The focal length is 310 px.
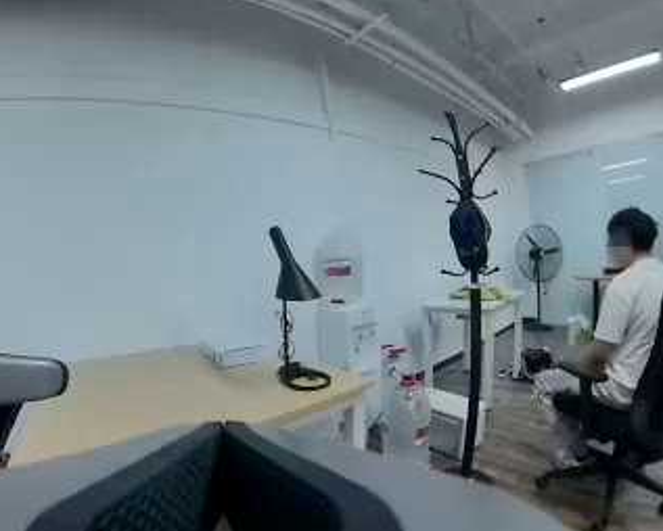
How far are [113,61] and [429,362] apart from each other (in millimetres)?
3119

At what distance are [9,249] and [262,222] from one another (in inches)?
56.02

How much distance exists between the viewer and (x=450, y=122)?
139.8cm

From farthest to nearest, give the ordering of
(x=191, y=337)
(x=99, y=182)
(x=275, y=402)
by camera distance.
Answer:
(x=191, y=337) > (x=99, y=182) > (x=275, y=402)

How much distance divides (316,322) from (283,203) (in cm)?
83.0

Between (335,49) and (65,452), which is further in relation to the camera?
(335,49)

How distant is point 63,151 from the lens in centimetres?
114.2

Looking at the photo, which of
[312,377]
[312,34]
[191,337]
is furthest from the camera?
[312,34]

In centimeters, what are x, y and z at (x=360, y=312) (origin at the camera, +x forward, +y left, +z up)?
(204.3, -18.9, -29.4)

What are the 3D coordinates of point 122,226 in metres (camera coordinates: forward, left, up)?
(1.345, 1.035, 0.206)

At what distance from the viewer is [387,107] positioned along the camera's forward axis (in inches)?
116.40

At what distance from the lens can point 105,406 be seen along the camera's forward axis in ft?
2.359

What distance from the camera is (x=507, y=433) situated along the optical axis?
1902 mm

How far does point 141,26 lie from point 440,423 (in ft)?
9.734

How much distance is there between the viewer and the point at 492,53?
12.329 ft

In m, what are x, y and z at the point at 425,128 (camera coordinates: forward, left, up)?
(3.391, -1.063, 1.451)

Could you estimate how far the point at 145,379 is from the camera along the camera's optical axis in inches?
38.36

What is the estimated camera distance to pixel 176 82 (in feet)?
5.202

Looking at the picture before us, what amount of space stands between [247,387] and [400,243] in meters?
2.177

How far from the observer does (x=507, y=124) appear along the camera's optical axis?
13.344 feet

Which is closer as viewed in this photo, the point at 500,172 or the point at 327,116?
the point at 327,116

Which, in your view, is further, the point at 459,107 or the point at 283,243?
the point at 459,107

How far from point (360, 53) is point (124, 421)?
11.070 feet
